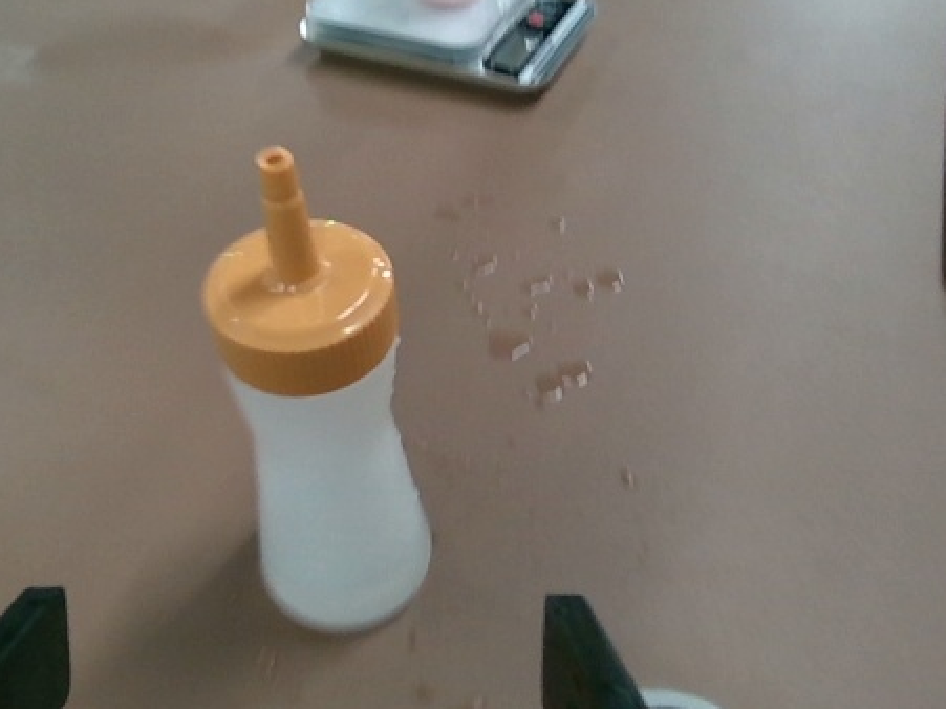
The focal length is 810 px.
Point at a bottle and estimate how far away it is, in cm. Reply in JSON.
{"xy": [298, 294], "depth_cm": 22.1}
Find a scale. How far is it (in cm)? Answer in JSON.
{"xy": [502, 43], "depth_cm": 59.8}
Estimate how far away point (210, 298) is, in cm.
22.6
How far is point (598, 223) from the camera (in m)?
0.483
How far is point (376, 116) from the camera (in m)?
0.577
